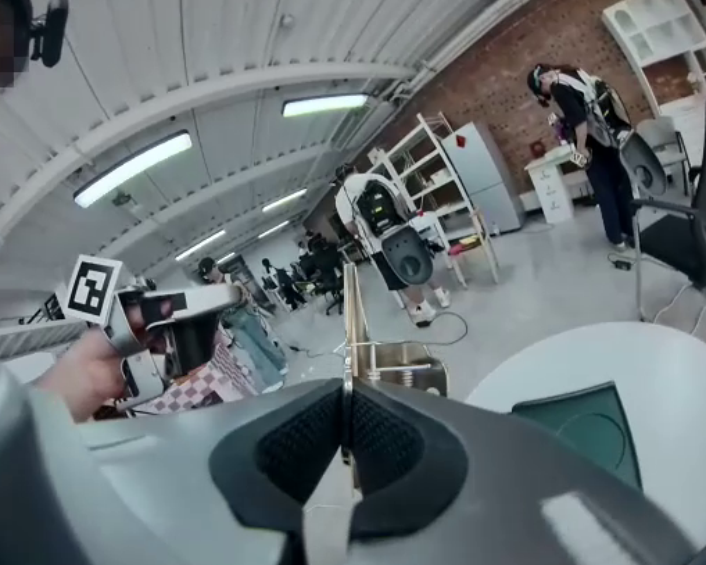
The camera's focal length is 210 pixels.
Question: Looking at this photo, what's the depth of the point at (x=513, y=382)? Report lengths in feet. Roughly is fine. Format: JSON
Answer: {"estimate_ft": 1}

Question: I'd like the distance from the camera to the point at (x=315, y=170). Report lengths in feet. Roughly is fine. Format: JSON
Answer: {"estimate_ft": 14}

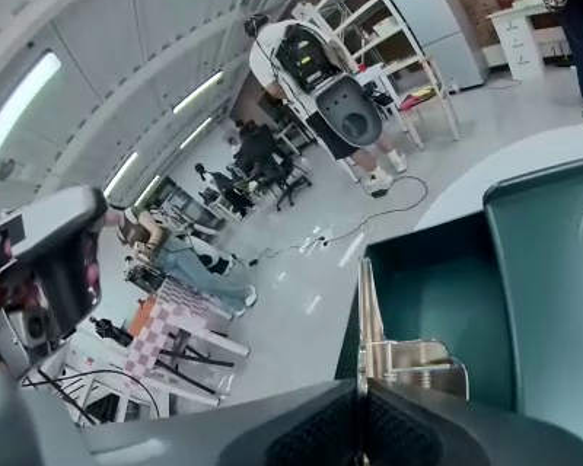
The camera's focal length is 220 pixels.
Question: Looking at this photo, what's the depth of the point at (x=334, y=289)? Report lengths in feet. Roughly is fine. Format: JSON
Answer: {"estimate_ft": 4}

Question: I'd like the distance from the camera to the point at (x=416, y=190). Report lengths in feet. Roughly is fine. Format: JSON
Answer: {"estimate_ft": 4}

